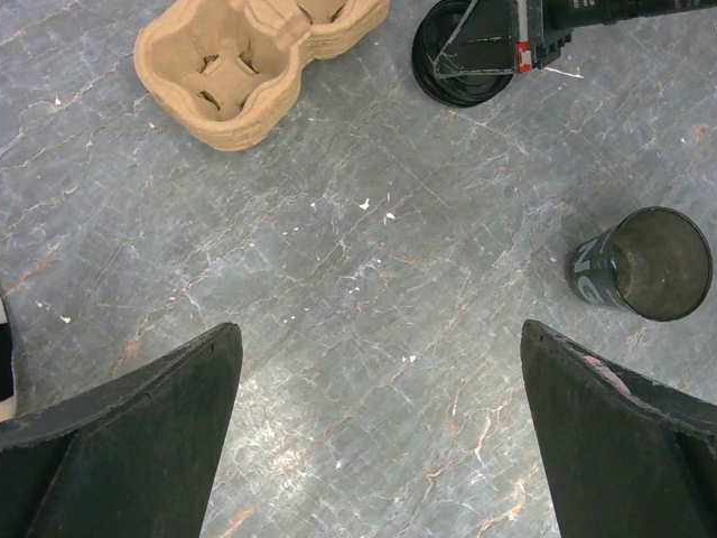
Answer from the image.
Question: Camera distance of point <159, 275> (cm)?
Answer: Approximately 41.9 cm

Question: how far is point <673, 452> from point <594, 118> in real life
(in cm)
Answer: Approximately 47.3 cm

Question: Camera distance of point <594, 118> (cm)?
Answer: Approximately 46.4 cm

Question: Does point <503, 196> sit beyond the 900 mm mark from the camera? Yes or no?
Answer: No

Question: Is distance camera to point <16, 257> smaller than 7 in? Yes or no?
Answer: No

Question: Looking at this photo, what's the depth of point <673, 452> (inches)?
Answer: Approximately 2.7 in

